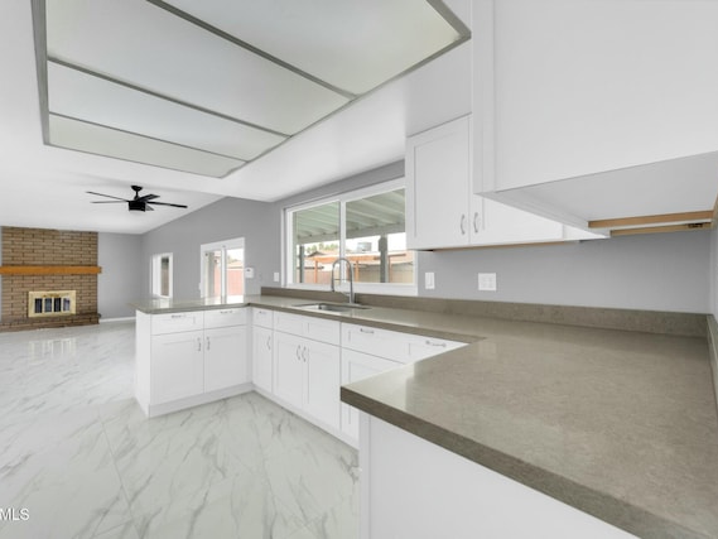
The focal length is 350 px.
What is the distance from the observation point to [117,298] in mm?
8622

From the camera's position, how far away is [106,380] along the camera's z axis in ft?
11.8

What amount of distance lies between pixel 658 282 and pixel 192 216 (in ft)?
20.7

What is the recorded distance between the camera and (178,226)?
6661 mm

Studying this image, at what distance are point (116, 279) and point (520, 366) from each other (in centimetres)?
1016

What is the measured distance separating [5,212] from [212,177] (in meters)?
5.10

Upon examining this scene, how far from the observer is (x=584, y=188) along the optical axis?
0.61 m

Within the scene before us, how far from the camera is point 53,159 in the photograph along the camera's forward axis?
274cm

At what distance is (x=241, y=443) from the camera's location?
2.29 meters

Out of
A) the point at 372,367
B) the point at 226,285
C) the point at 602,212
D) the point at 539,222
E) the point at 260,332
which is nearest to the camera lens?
the point at 602,212

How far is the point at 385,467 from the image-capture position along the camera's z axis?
0.81 metres

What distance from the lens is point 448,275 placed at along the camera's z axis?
251cm

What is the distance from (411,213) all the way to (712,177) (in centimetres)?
177

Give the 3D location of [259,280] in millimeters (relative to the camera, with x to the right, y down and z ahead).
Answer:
(-1299, 148, 4395)

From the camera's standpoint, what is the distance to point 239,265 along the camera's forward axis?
206 inches

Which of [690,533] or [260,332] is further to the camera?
[260,332]

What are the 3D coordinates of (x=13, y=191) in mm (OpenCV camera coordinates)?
(-4206, -949, 3977)

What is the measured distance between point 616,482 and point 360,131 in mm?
2139

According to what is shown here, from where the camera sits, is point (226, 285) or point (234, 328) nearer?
point (234, 328)

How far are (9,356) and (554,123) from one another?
6.68 m

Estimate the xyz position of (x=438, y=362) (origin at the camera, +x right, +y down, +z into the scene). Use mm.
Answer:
(248, 296, 1107)

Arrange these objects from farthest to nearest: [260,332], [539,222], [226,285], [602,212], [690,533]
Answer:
1. [226,285]
2. [260,332]
3. [539,222]
4. [602,212]
5. [690,533]

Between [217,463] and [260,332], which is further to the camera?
[260,332]
